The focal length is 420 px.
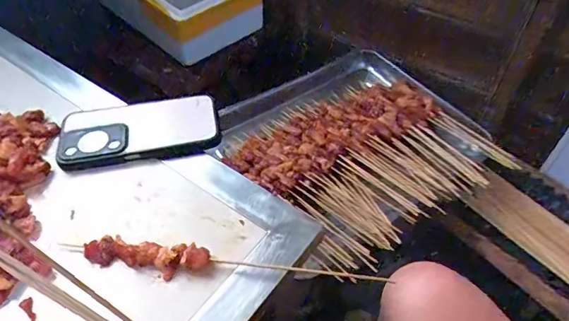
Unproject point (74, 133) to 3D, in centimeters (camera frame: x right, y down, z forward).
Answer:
(-23.0, -2.9, 46.1)

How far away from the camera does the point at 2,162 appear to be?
40.4 cm

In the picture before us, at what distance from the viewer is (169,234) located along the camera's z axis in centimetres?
38.5

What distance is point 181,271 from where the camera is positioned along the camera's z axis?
1.178ft

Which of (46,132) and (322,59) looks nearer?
(46,132)

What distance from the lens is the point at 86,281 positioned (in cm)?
36.0

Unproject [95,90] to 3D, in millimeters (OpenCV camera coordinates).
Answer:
(-237, -88, 528)

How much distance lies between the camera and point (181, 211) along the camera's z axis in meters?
0.403

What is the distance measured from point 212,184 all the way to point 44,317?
18.2cm

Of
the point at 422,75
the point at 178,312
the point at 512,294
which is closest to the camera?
the point at 178,312

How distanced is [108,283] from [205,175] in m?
0.137

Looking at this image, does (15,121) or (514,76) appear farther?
(514,76)

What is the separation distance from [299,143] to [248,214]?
29.3 cm

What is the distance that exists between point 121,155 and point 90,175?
36 mm

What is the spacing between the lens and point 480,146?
2.311 feet

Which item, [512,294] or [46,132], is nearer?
[46,132]

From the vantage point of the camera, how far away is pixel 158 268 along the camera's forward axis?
361mm

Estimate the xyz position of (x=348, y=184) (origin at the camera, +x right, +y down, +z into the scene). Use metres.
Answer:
(0.096, 0.037, 0.632)

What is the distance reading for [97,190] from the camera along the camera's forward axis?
42.2 centimetres

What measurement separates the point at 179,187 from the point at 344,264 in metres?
0.239

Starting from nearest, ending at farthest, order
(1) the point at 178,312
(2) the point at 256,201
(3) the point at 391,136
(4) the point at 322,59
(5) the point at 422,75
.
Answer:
1. (1) the point at 178,312
2. (2) the point at 256,201
3. (3) the point at 391,136
4. (4) the point at 322,59
5. (5) the point at 422,75

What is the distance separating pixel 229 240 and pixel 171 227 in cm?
5.6

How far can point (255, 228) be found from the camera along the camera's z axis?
0.392 meters
